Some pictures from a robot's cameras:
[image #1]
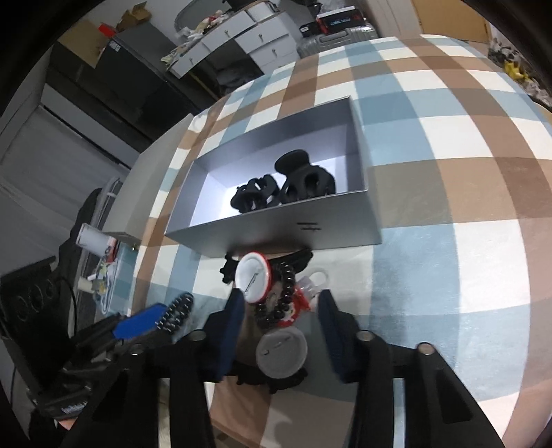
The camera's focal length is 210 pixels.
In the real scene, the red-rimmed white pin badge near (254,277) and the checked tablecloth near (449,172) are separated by 184 mm, point to point.
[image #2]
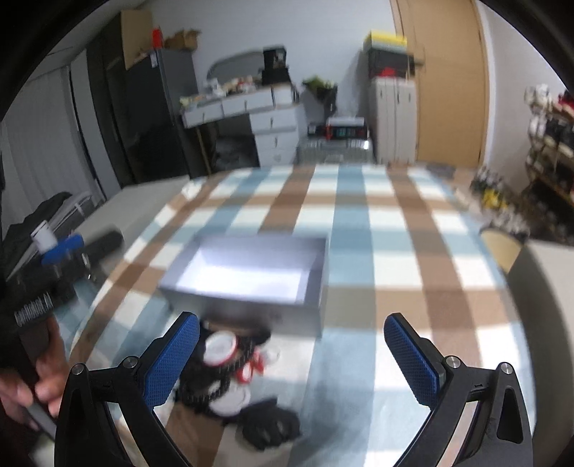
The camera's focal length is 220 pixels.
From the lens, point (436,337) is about 189 mm away.
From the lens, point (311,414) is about 156 mm away.
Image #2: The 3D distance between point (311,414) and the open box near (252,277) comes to 190 mm.
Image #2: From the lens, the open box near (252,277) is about 294 mm away.
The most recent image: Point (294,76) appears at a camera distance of 1456 mm.
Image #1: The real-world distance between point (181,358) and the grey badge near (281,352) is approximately 101 mm.
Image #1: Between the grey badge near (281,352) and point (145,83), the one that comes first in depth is the grey badge near (281,352).
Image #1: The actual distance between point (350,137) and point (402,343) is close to 167 mm.
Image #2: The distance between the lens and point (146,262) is 358 mm.
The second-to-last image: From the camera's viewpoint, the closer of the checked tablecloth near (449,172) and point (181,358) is point (181,358).
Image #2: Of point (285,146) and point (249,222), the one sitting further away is point (285,146).
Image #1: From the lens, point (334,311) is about 93 mm away.
